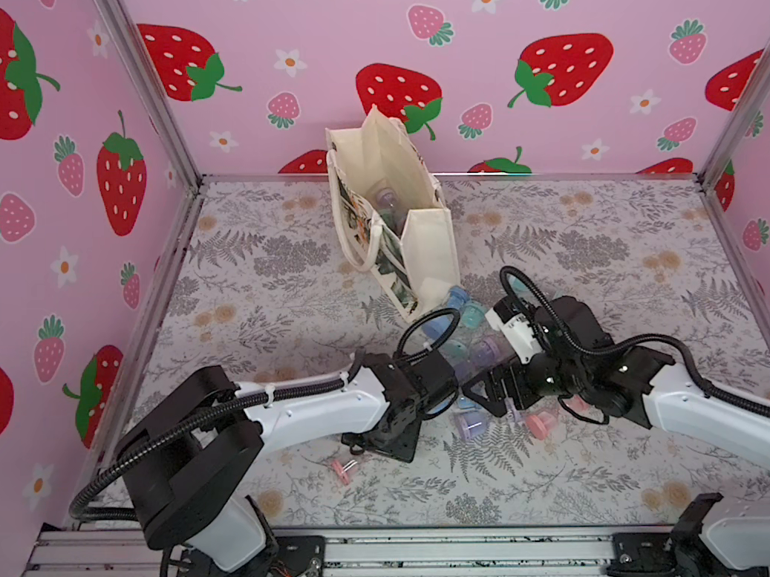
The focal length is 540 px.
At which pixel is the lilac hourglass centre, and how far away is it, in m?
(471, 425), 0.847 m
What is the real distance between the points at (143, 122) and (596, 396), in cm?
99.1
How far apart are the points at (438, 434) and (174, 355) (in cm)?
48.7
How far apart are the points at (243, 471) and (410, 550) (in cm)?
44.1
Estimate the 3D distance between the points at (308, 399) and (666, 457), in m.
0.622
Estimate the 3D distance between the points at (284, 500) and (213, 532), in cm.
28.9
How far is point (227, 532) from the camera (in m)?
0.564
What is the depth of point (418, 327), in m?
0.826
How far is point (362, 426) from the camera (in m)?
0.592
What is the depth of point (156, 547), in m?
0.440
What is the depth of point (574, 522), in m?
0.793
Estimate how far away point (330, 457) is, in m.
0.850
